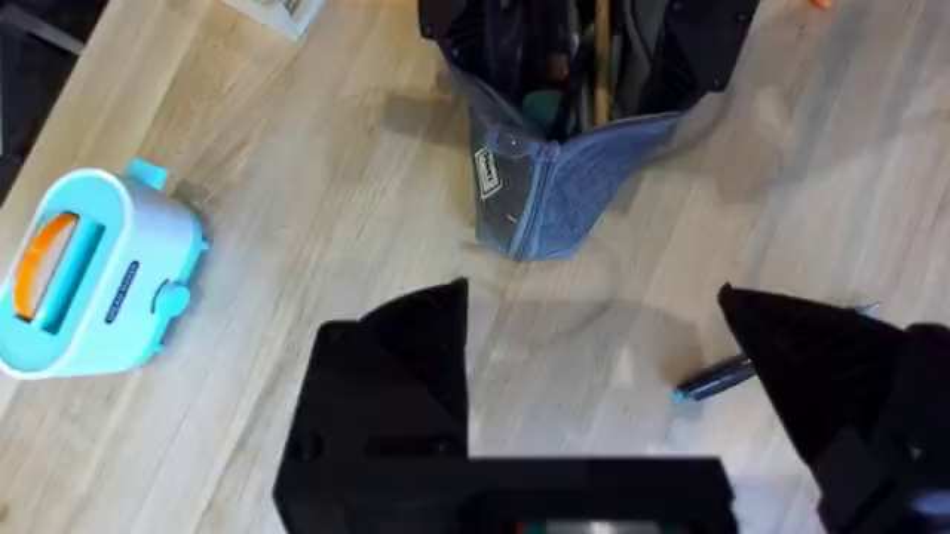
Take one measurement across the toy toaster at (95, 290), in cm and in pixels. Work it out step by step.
True span ≈ 14.4 cm
Edges: (55, 376), (155, 167)
Span in pixels = √((155 - 55)² + (376 - 167)²) = 232 px
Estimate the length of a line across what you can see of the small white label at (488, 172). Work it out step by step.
True span ≈ 3.1 cm
Edges: (484, 148), (492, 195)
Span in pixels = √((492 - 484)² + (195 - 148)²) = 48 px
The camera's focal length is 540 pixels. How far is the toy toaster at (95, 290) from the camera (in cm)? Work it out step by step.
Depth = focal length · true span / span in pixels = 540 · 14.4 / 232 = 33.5 cm
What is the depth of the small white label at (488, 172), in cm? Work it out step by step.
Depth = focal length · true span / span in pixels = 540 · 3.1 / 48 = 34.9 cm
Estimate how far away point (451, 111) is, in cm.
41.7
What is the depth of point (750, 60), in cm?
39.9
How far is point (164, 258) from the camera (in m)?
0.37
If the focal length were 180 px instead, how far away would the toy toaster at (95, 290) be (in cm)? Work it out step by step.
Depth = focal length · true span / span in pixels = 180 · 14.4 / 232 = 11.2 cm
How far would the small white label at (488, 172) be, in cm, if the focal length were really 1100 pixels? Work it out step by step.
Depth = focal length · true span / span in pixels = 1100 · 3.1 / 48 = 71.0 cm
